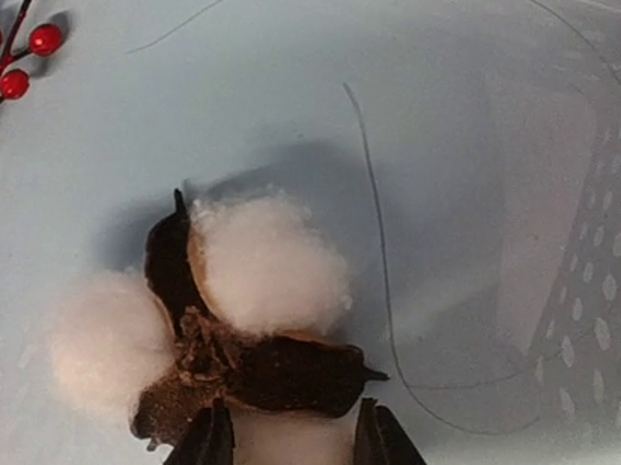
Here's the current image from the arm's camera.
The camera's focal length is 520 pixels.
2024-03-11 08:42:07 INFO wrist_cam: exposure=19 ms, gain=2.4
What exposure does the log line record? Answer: The log line records an exposure of 19 ms.
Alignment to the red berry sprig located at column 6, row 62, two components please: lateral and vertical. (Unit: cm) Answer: Left: 7.4 centimeters, then up: 6.1 centimeters
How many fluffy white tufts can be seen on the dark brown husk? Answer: Three tufts
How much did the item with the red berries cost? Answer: Can't tell from the photo
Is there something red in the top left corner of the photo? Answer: Yes, there are red berries in the top left corner.
